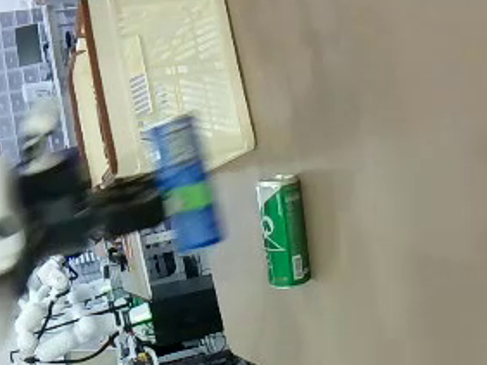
Query: Quick check: the green can at (284, 230) wider than 7.7 cm? Answer in JSON.
Result: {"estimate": false}
Query: What's the real length of the green can at (284, 230), longest dimension? [centimeters] Answer in JSON.
Result: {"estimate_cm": 13.6}
Query: How long is the blue-and-white can at (185, 184), measured along its longest visible side? [centimeters] Answer in JSON.
Result: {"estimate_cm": 12.6}
Query: The blue-and-white can at (185, 184) and the DAMDA basket: which one is nearer to the camera? Answer in JSON.
Result: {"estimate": "blue-and-white can"}
